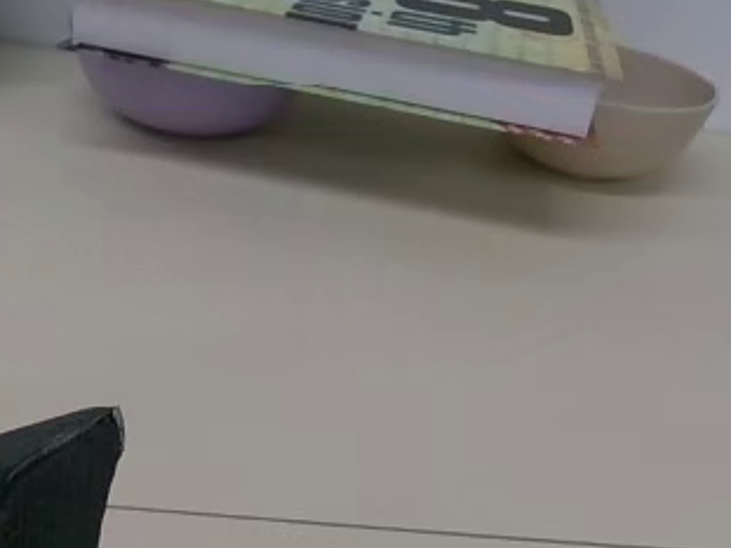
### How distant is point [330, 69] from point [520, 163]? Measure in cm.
15.0 cm.

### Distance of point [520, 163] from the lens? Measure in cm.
53.8 cm.

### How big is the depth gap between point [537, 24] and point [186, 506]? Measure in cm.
22.9 cm.

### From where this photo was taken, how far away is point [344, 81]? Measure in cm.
43.7 cm.

